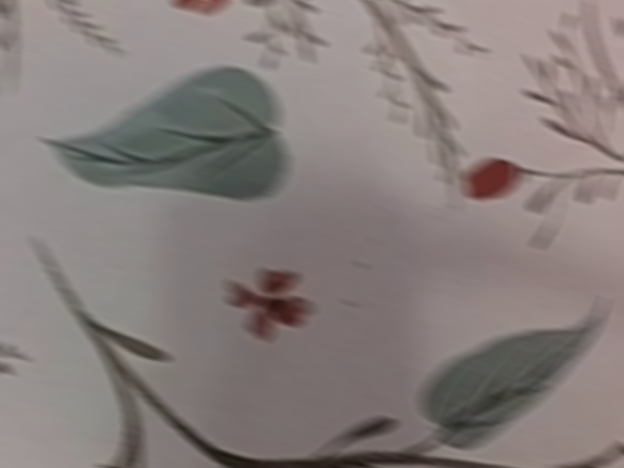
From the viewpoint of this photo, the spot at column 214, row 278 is 0.101 m away.
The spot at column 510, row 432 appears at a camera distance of 0.105 m.
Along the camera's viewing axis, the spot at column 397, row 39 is 0.101 m out.
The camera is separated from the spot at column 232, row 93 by 0.099 m.
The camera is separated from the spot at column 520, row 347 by 0.105 m.
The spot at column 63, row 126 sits 0.098 m from the camera.
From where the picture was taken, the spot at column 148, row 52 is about 0.098 m away.
